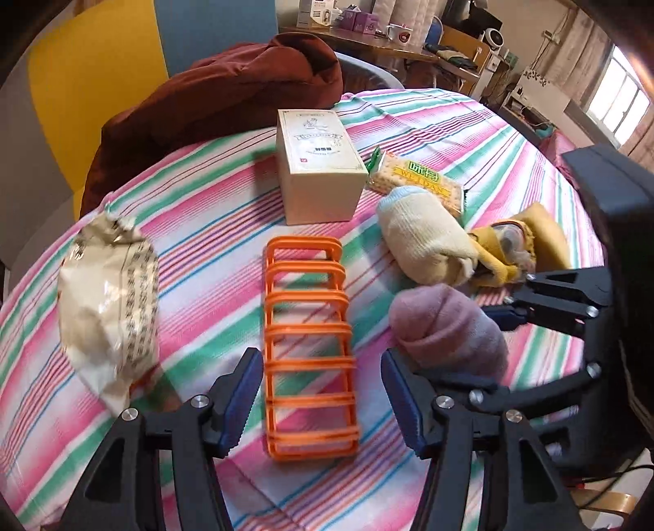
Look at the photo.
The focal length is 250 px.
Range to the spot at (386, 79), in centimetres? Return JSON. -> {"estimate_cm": 41.8}
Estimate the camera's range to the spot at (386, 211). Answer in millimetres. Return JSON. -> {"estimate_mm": 164}
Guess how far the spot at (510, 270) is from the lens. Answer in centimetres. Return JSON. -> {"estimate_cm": 14.4}
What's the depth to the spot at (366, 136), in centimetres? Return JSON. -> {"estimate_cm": 24.6}
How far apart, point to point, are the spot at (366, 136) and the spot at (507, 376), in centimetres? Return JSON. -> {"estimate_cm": 27.6}
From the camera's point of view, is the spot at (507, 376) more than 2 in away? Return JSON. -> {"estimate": true}
